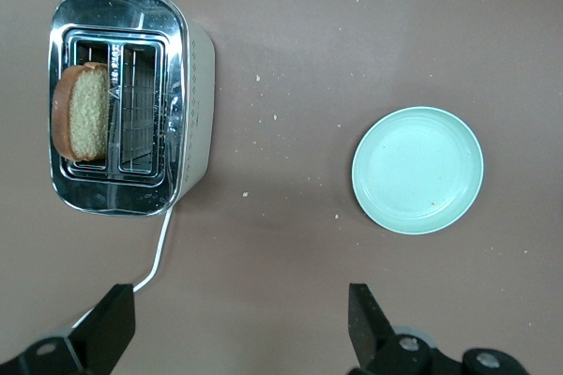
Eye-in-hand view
Please say if the toaster at (157,53) is on the left or right of the tool.
left
Distance between end-effector fingertips and the slice at (80,98)? Roughly is fine.
approximately 291 millimetres
How much further along its pointing direction must the tool tip go to reach the level of the toaster at (157,53)? Roughly is fine.
approximately 230 millimetres
For the tool to point directly at the toaster at (157,53), does it move up or down in the camera picture?
up
